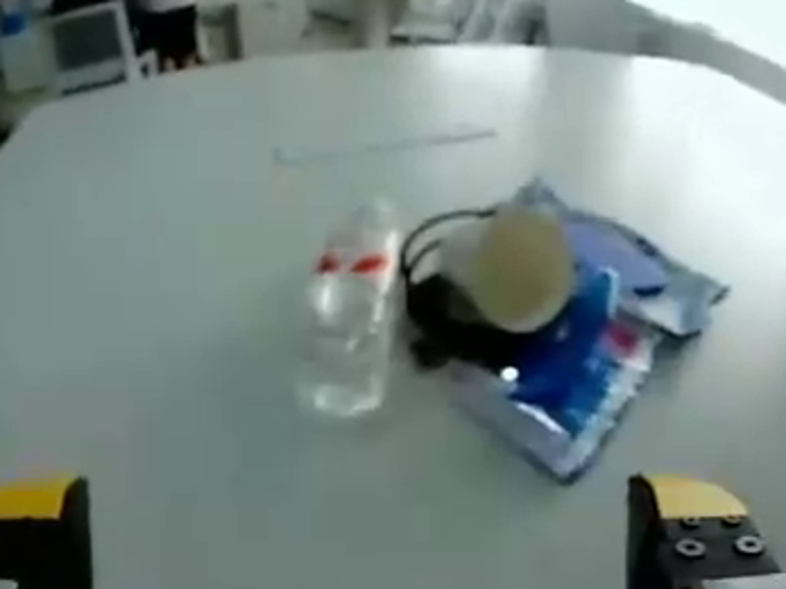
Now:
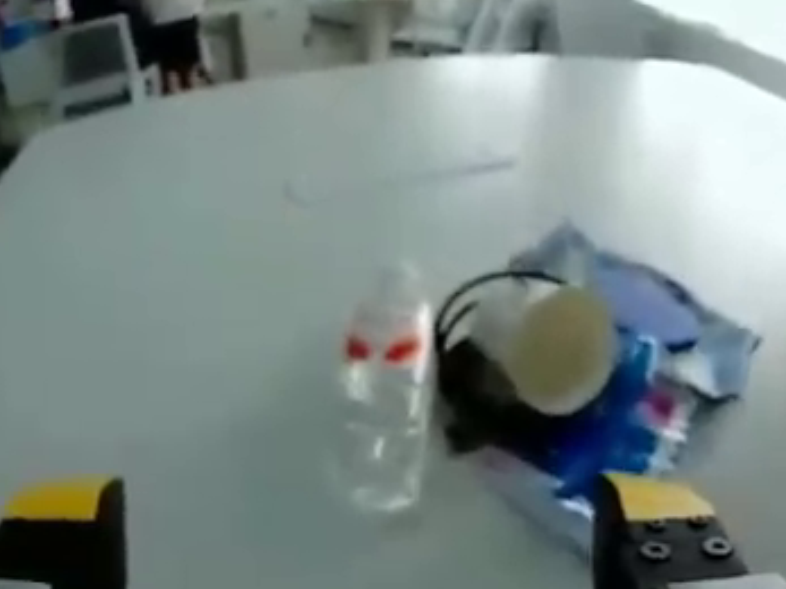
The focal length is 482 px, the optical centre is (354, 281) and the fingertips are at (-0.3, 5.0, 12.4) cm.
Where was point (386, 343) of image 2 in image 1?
[354, 258]
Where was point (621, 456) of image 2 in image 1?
[585, 379]
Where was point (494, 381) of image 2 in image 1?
[460, 306]
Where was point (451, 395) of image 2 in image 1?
[419, 317]
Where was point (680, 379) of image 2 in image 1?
[645, 317]
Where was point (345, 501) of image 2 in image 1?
[312, 410]
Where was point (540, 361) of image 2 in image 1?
[502, 283]
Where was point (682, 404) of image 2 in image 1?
[647, 339]
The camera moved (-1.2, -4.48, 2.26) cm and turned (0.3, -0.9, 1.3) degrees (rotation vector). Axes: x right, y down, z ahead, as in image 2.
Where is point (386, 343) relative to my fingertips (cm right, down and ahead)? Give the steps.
Same point in image 1: (354, 258)
Lens distortion: small
Without the rotation = (354, 258) rotated by (-0.3, 0.9, -1.3) degrees = (361, 260)
Disparity in y = 260 - 343 = -83 px
Pixels from centre = 260 - 281 = -21 px
Depth = (focal length · move down - pixels from centre · move ahead) / disparity = (482 · (-4.48) - (-21) · 2.26) / (-83) = (-2159.36 - (-47.46)) / (-83) = -2111.9 / (-83) = 25.4 cm
Right of the camera = (x - centre x) · depth / focal length = (386 - 354) · 25.4 / 482 = 1.7 cm
Down from the camera = (y - centre y) · depth / focal length = (343 - 281) · 25.4 / 482 = 3.3 cm
From the fingertips = (right, down, depth) - fingertips = (1.7, 3.3, 25.4) - (-0.3, 5.0, 12.4) = (2.0, -1.7, 13.0) cm
Is that point where the fingertips would close? no
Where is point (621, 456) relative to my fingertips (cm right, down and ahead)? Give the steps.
Same point in image 1: (585, 379)
Lens distortion: too large to triangulate
Estimated depth ≈ 23.6 cm
Right of the camera ≈ 15.6 cm
Down from the camera ≈ 10.2 cm
From the fingertips = (right, down, depth) - fingertips = (15.6, 10.2, 23.6) - (-0.3, 5.0, 12.4) = (15.9, 5.2, 11.2) cm
Is that point where the fingertips would close? no
